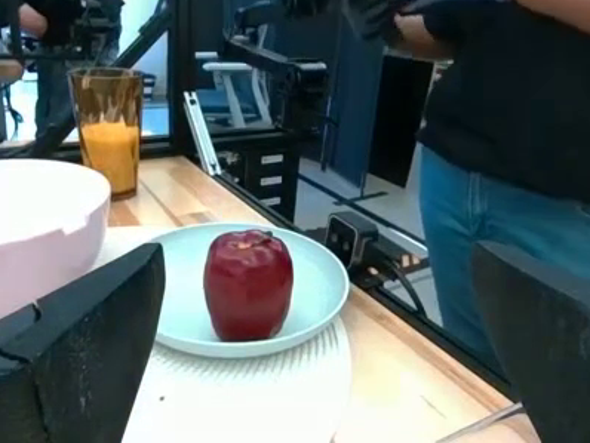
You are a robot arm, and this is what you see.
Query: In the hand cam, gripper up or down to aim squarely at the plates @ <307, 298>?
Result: Down.
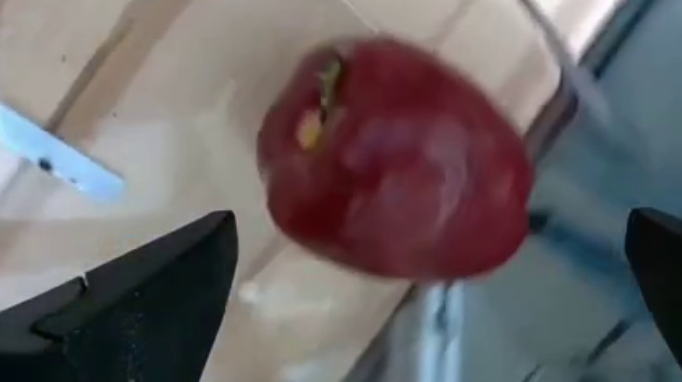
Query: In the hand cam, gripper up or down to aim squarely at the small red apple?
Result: Up.
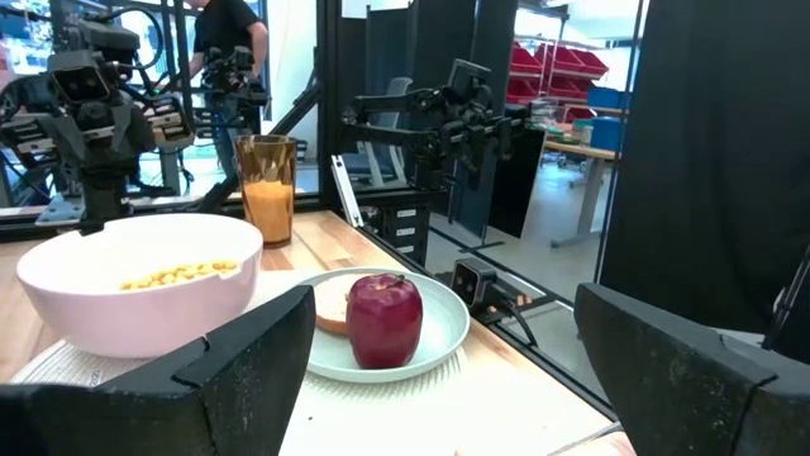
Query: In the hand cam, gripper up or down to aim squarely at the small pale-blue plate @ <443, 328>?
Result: Down.
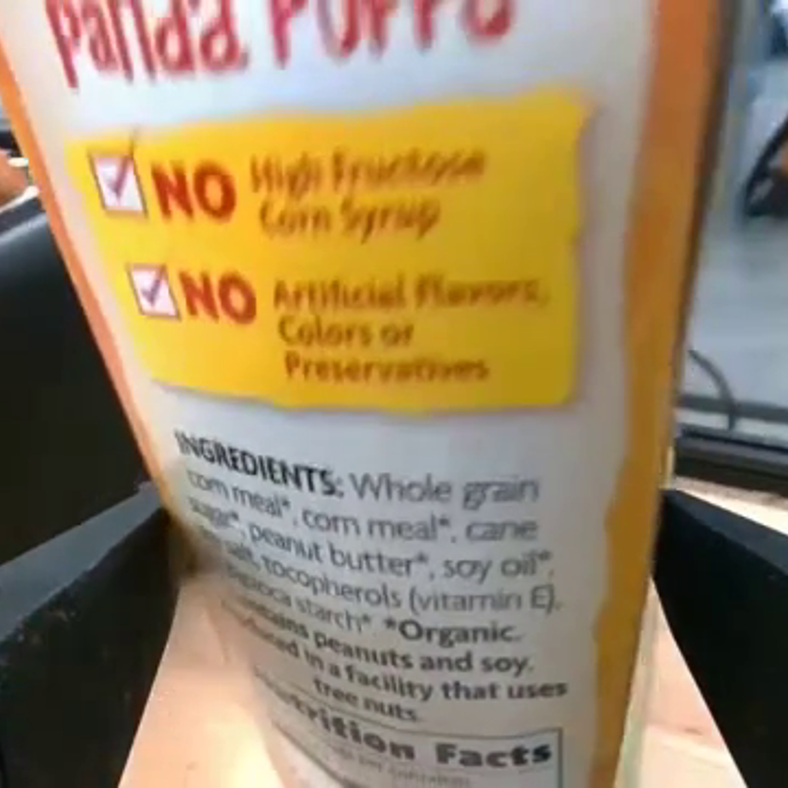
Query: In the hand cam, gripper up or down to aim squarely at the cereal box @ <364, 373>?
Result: Up.
